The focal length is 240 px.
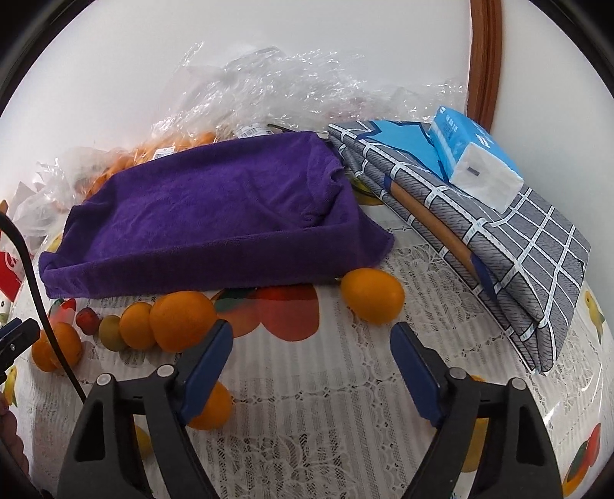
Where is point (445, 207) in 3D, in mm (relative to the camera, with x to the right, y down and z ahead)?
(101, -41, 155)

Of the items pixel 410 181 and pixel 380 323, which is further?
pixel 410 181

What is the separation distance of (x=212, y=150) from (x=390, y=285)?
11.27 inches

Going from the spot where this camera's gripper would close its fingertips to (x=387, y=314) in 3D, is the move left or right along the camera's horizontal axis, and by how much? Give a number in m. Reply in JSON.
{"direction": "right", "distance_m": 0.043}

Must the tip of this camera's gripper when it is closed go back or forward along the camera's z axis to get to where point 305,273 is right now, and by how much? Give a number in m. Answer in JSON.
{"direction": "forward", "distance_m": 0.029}

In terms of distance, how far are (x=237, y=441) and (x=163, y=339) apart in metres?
0.071

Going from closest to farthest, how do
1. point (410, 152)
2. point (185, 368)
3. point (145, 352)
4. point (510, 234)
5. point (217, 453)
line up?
point (185, 368), point (217, 453), point (145, 352), point (510, 234), point (410, 152)

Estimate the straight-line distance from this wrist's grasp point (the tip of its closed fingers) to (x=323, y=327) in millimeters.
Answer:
18

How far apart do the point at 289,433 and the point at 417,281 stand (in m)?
0.136

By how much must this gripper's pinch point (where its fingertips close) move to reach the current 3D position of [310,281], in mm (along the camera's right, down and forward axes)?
(-2, -22, 33)

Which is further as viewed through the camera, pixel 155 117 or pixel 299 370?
pixel 155 117

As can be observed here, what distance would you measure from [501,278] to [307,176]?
0.679 ft

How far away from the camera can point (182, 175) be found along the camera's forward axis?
280 millimetres

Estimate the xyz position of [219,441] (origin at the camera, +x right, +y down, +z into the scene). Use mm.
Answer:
(-51, 101, 96)

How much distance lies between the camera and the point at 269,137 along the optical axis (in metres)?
0.281

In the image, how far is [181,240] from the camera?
0.197 meters

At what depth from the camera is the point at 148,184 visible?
0.272m

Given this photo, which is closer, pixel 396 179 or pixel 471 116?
pixel 396 179

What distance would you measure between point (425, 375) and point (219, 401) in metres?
0.094

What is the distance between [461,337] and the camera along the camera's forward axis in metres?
0.133

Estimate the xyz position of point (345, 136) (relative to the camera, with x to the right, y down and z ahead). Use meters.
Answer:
(0.037, -0.138, 0.233)

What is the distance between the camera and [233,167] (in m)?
0.283

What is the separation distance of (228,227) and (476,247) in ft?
0.670

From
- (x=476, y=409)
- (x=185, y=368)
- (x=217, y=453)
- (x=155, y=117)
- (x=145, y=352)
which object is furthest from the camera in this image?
(x=155, y=117)

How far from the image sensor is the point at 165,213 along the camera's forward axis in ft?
0.743

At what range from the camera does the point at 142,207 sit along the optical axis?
0.787 feet

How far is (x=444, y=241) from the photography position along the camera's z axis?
166mm
